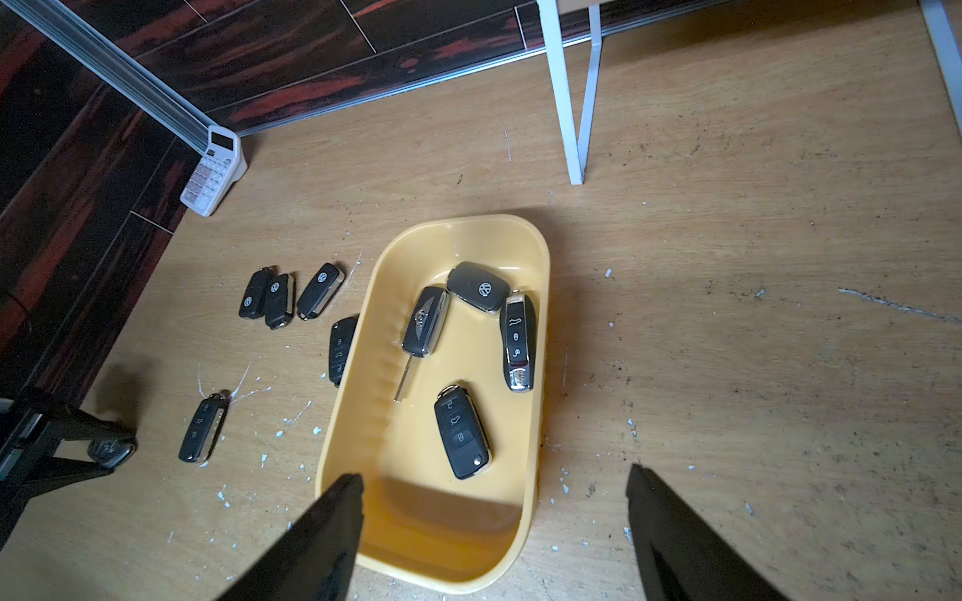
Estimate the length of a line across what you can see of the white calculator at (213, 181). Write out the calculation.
True size ~ 14.8 cm
Edges: (200, 214), (233, 132)
Apparent size = sqrt((233 - 200)**2 + (214 - 132)**2) = 88 px
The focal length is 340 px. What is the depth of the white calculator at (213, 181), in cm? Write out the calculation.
Depth = focal length * true size / apparent size = 340 * 14.8 / 88 = 57.2 cm
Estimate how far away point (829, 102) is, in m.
0.296
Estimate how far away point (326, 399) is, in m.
0.357
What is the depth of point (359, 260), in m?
0.424
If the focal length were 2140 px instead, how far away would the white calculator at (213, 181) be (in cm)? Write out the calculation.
Depth = focal length * true size / apparent size = 2140 * 14.8 / 88 = 359.9 cm
